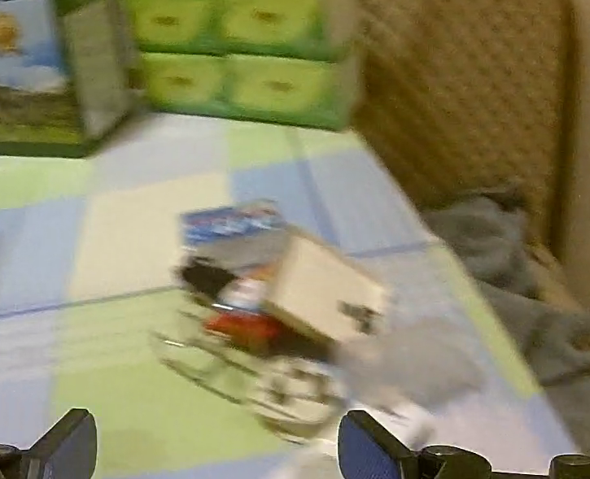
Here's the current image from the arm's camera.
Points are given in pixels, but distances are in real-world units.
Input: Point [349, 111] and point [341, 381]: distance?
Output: 39 cm
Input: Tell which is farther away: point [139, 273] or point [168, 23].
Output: Point [168, 23]
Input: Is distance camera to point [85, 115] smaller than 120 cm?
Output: Yes
